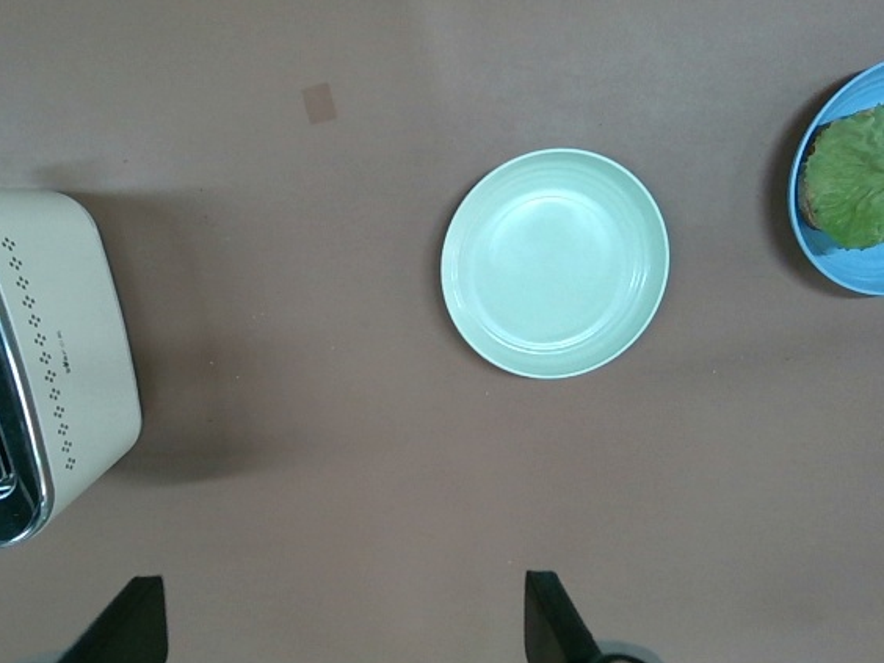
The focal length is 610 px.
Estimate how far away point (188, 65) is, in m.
0.511
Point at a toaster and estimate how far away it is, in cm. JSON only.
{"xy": [11, 397], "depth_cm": 39.3}
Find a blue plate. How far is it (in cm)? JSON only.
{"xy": [855, 268], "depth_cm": 53.7}
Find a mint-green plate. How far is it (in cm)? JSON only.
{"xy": [555, 253], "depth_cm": 54.2}
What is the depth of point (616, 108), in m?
0.520
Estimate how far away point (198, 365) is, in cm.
57.2
